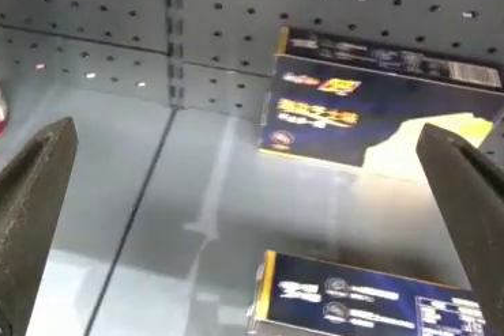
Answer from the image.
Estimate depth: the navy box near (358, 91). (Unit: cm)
About 31.4 centimetres.

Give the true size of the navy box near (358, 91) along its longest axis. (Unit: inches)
6.1 inches or so.

